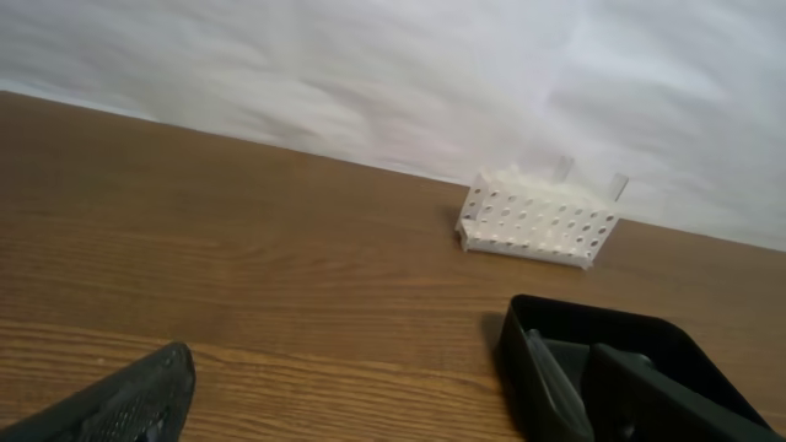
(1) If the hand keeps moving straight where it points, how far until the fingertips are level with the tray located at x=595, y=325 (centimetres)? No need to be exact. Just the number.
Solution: 23
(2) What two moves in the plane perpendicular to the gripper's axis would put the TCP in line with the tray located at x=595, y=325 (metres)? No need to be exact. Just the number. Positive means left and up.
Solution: -0.19, -0.18
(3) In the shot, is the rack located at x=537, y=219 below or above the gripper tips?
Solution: above
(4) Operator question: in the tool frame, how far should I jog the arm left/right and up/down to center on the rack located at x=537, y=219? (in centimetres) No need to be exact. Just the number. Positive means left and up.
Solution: -17, -13
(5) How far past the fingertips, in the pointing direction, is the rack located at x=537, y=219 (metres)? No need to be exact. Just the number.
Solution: 0.37
